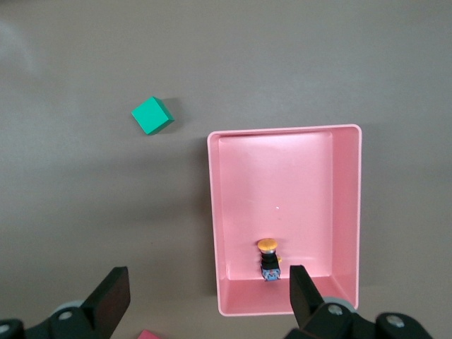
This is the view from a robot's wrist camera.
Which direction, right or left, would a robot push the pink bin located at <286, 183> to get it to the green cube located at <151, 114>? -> Left
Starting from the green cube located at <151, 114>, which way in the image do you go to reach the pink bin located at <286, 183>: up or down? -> Down
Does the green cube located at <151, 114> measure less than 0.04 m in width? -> Nope
